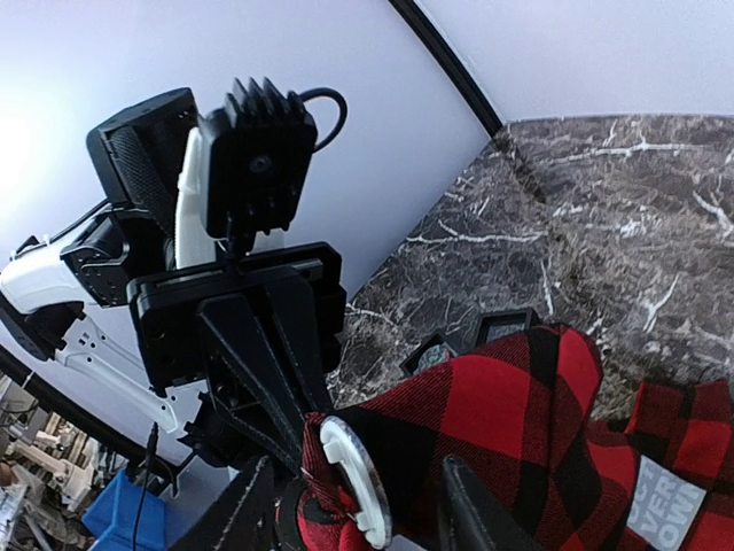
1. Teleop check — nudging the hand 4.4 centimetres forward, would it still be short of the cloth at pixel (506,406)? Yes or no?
no
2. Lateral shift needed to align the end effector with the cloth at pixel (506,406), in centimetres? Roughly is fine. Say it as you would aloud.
right five centimetres
